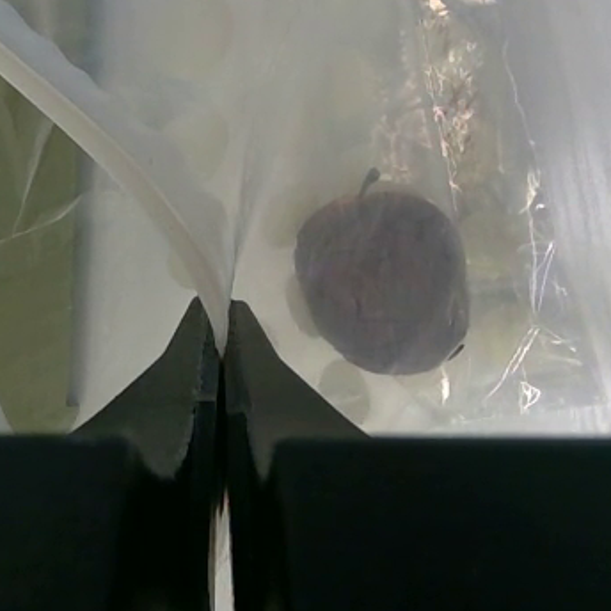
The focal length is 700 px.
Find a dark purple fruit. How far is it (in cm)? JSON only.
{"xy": [377, 258], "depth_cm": 27.7}
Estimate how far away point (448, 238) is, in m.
0.275
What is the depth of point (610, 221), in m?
0.281
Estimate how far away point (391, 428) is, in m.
0.305
